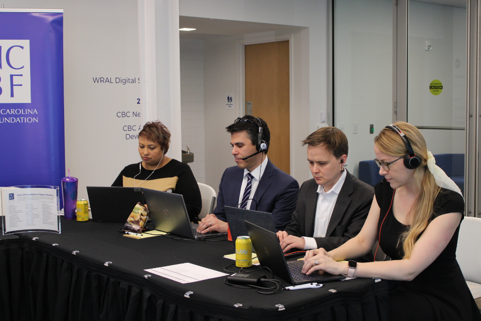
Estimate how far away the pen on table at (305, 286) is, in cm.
155.9
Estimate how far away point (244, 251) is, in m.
1.797
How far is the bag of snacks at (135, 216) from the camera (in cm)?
246.3
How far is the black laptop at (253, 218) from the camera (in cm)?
194.5
